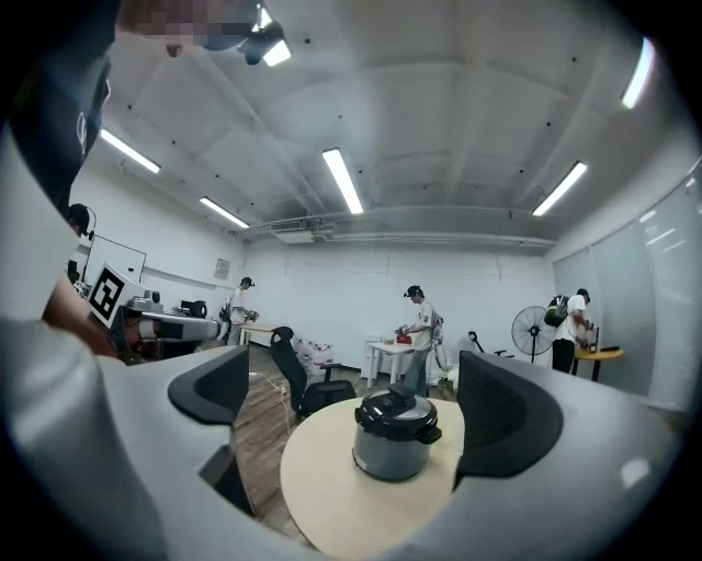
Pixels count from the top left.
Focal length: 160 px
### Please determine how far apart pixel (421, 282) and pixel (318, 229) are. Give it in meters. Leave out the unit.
2.49

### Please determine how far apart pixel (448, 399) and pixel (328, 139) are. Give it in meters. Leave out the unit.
4.40

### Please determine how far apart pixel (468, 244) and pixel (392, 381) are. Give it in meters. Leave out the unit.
3.18

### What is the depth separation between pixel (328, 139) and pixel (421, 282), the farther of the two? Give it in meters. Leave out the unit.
1.10

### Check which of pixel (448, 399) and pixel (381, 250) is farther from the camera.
pixel (381, 250)

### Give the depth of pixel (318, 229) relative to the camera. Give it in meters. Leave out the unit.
3.55

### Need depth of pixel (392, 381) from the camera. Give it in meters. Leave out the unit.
2.05

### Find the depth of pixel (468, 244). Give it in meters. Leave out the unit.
3.16

